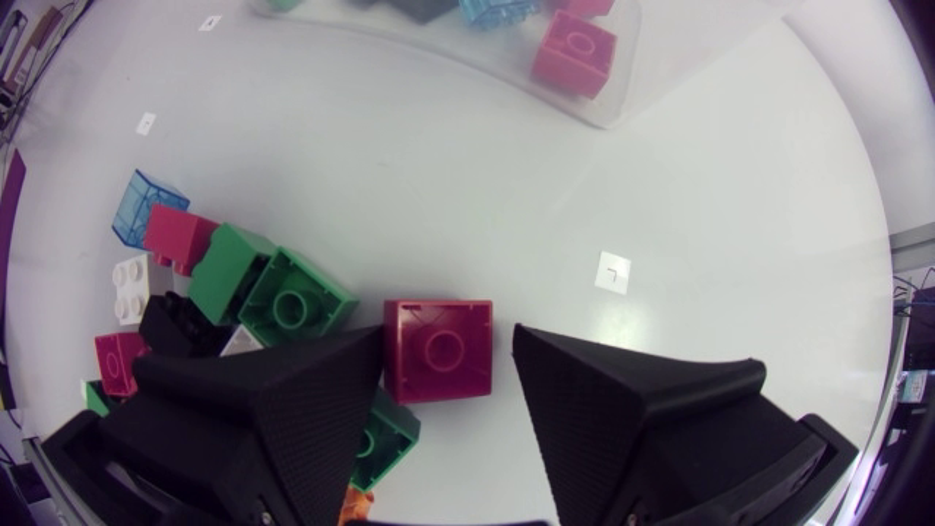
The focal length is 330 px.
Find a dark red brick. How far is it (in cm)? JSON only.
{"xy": [437, 348], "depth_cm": 10.8}
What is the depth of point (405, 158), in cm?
13.3
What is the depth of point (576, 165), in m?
0.14
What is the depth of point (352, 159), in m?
0.13
